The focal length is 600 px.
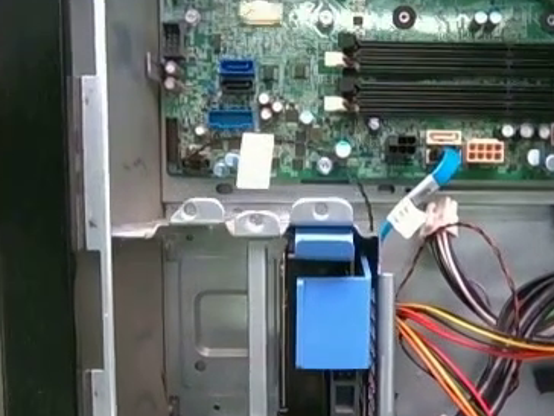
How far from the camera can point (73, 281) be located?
0.512ft

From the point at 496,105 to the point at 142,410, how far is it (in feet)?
0.727

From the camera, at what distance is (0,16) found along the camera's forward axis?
0.503 ft

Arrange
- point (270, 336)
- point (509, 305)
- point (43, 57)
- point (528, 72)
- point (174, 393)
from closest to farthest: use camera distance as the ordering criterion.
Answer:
1. point (43, 57)
2. point (270, 336)
3. point (509, 305)
4. point (528, 72)
5. point (174, 393)

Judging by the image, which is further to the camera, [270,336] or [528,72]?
[528,72]

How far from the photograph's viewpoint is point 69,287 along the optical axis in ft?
0.508

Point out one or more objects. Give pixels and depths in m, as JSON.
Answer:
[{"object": "motherboard", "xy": [451, 19], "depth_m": 0.301}, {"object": "disk", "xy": [332, 316], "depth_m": 0.167}]

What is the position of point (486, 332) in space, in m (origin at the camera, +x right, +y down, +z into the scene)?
(0.088, 0.052, 0.243)

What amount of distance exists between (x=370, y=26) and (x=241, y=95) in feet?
0.239

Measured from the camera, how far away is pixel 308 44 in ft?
1.002

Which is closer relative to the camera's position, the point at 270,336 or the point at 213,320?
the point at 270,336

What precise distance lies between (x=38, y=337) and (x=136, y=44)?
0.156m

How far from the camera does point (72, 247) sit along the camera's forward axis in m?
0.156

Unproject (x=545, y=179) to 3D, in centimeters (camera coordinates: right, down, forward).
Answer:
(13.9, -1.5, 30.2)

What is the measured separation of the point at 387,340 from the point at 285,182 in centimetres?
14.6

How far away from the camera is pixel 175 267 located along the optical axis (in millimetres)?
324

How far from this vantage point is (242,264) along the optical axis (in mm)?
322

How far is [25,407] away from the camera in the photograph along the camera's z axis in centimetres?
15.5
